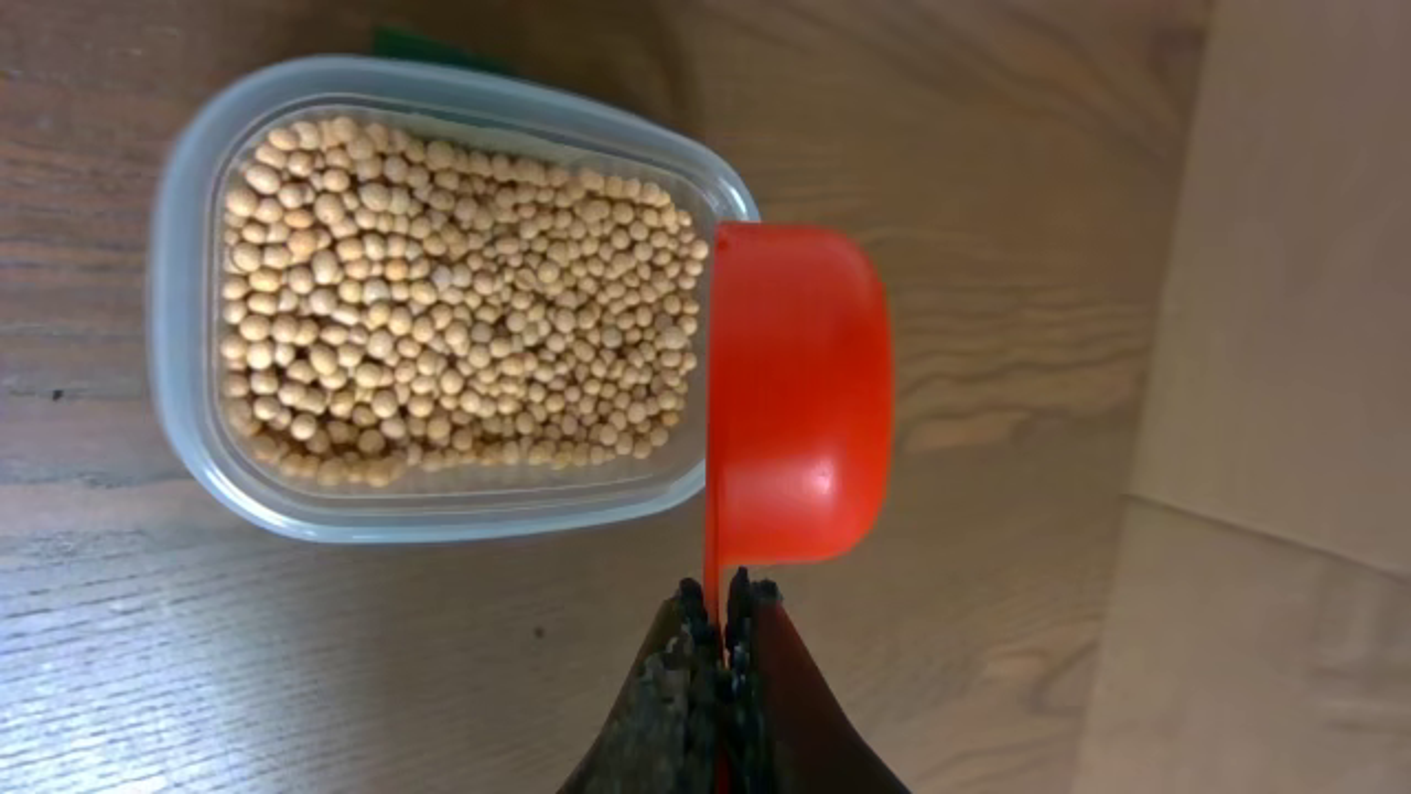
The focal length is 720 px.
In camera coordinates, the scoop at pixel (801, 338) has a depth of 9.8 cm.
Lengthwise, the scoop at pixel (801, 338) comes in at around 5.0 cm.
